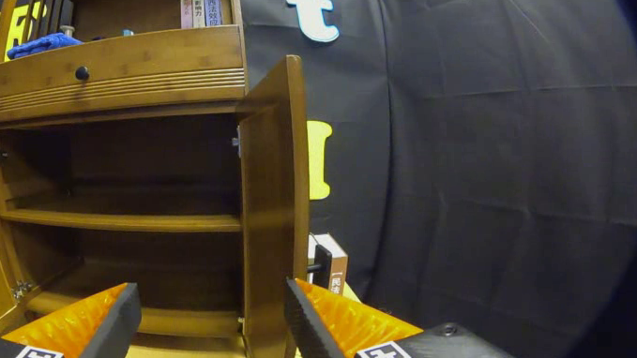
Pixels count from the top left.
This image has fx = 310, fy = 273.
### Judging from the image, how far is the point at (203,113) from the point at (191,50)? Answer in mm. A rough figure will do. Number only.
124

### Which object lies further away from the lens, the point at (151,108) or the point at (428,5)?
point at (428,5)

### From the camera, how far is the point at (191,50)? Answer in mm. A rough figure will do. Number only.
410

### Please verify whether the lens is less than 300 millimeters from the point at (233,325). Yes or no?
no

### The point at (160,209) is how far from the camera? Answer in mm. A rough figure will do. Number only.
572

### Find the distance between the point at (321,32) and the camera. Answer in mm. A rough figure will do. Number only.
1006

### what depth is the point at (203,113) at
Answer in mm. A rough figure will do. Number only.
452

